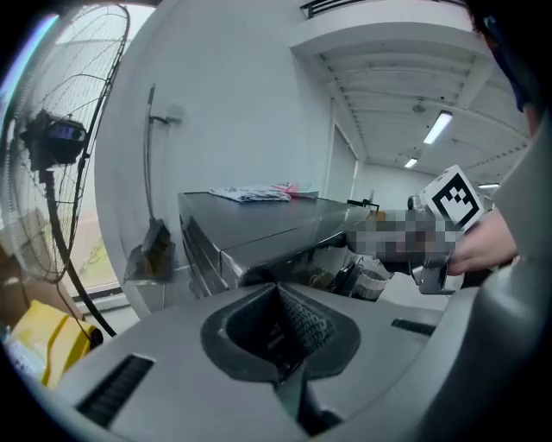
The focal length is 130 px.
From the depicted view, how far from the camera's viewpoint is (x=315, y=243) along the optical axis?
0.464ft

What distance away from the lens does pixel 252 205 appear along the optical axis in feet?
1.025

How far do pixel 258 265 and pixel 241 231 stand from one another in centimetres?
5.4

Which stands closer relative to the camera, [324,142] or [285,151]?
[285,151]

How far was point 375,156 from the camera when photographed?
4.375 m

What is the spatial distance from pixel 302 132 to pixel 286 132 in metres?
0.307

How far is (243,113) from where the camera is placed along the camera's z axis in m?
0.772

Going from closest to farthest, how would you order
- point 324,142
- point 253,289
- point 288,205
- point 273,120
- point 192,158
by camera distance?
1. point 253,289
2. point 288,205
3. point 192,158
4. point 273,120
5. point 324,142

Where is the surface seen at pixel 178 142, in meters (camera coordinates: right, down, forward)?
(-0.514, -0.405, 0.546)

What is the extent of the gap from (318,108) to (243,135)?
1428 mm

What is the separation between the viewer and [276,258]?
0.116 m

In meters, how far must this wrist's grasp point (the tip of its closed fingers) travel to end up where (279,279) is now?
0.012

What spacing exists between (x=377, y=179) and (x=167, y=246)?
6.477 meters

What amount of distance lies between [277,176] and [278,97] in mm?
755

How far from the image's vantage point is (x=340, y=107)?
1.933 meters

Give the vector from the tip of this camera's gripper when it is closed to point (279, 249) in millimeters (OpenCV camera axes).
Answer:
(-3, -22, 15)

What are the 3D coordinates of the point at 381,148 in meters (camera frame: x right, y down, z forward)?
(3.762, -2.413, 3.495)

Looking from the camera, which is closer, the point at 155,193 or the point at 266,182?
the point at 155,193

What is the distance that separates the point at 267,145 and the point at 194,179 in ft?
2.196

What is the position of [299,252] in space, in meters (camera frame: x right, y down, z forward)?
(0.026, 0.035, 0.128)

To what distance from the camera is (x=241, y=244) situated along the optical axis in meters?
0.127

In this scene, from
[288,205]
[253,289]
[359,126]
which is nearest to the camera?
[253,289]

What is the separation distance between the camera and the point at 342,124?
2381 millimetres

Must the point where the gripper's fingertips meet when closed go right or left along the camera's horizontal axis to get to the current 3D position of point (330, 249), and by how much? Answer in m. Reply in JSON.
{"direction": "right", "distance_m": 0.066}

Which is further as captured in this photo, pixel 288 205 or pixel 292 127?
pixel 292 127

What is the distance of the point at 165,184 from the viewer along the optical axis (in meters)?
0.561
